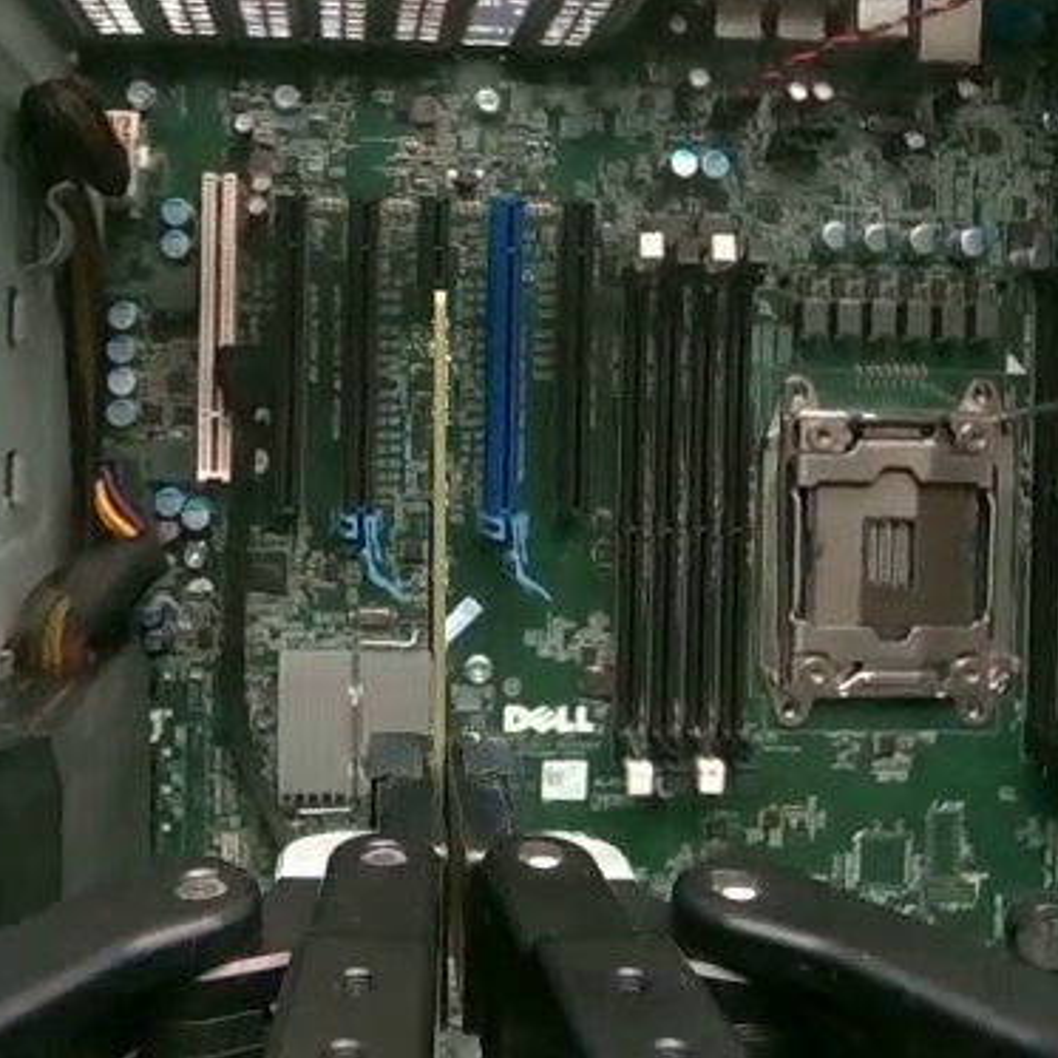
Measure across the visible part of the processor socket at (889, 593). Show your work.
True span ≈ 8.3 cm
Opposite edges: (889, 415), (889, 699)
Span in pixels = 699 - 415 = 284 px
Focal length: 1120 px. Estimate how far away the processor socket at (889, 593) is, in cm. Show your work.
Depth = focal length * true span / span in pixels = 1120 * 8.3 / 284 = 32.7 cm
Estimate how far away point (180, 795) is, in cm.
32.6
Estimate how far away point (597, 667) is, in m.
0.329
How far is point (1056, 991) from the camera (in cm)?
8.5
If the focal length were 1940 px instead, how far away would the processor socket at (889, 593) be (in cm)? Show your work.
Depth = focal length * true span / span in pixels = 1940 * 8.3 / 284 = 56.7 cm
